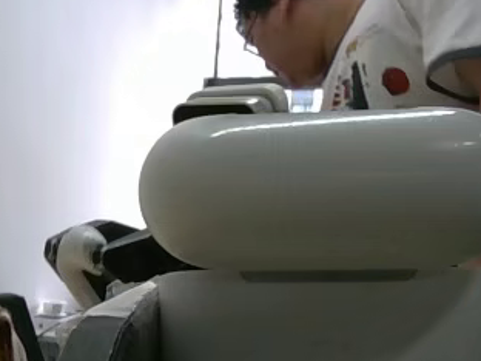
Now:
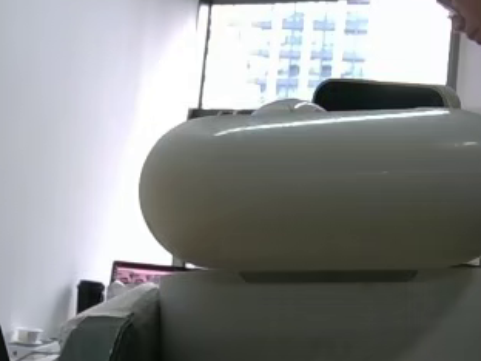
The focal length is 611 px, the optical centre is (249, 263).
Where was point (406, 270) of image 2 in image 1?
on the gripper
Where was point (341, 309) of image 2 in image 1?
moved
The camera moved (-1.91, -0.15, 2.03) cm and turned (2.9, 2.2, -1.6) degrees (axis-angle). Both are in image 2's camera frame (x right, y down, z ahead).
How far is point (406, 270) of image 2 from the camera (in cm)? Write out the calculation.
Same point in image 1: it moves with the camera, so can't triangulate
Estimated depth ≈ 8.8 cm
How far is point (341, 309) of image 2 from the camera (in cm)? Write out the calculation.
Same point in image 1: it moved, so can't triangulate
Estimated depth ≈ 8.8 cm
